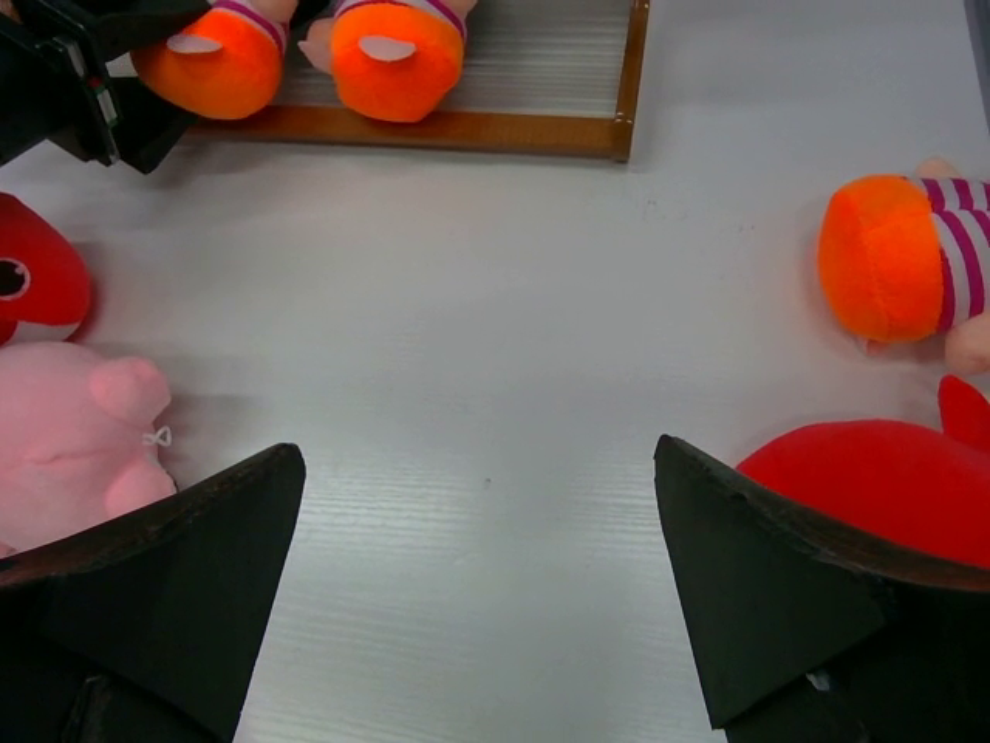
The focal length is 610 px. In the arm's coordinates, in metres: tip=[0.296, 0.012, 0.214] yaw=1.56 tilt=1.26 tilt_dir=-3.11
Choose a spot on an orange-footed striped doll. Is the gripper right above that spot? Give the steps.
Orange-footed striped doll: at (905, 239)
Where the gripper would land: (547, 547)
Offset right in the picture ≈ 0.179 m
Offset up in the picture ≈ 0.125 m
Picture right, in the arm's axes = (cos(yaw), sin(yaw)) = (cos(1.56), sin(1.56)) = (0.011, 1.000)
Picture up, in the arm's axes = (-sin(yaw), cos(yaw)) = (-1.000, 0.011)
Move = offset right * picture right + offset up * picture up = 0.179 * (0.011, 1.000) + 0.125 * (-1.000, 0.011) = (-0.123, 0.180) m
New position = tip + move = (0.296, 0.012) + (-0.123, 0.180) = (0.173, 0.192) m
Distance to move = sqrt((-0.123)^2 + 0.180^2) = 0.218 m
Lined up (within 0.02 m)? 0.218 >= 0.02, so no
